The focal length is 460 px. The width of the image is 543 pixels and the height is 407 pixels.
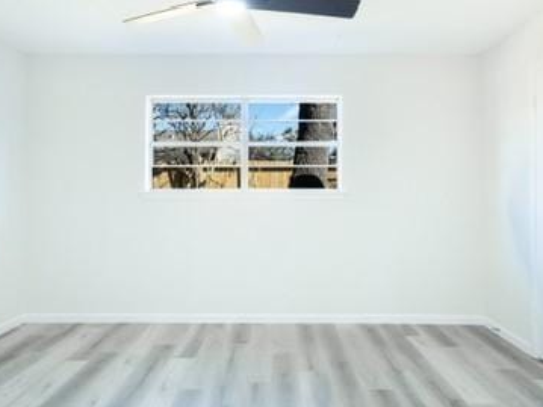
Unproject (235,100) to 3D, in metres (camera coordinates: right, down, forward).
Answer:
(-0.34, -0.98, 4.36)

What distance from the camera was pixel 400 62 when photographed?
13.9ft

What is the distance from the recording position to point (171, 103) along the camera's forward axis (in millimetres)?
4382

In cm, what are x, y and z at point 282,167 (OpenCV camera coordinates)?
(10, -35, 439)

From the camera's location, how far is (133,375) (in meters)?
3.10

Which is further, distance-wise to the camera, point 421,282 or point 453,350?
point 421,282

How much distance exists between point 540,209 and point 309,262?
6.27ft

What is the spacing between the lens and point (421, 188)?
4282 mm

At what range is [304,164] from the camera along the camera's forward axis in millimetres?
4392

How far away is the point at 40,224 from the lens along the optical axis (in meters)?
4.29

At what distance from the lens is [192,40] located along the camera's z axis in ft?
12.4

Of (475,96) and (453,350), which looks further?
(475,96)

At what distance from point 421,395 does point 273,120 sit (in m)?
2.65

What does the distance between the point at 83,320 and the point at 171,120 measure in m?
2.01

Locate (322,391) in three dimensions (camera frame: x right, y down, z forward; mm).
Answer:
(311, 1122, 2869)

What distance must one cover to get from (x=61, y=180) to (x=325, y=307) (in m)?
2.70

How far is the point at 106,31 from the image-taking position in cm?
356

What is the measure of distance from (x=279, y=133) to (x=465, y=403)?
2678 mm

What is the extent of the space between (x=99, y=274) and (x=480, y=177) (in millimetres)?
3620

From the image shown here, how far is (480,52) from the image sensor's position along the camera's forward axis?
13.6 feet
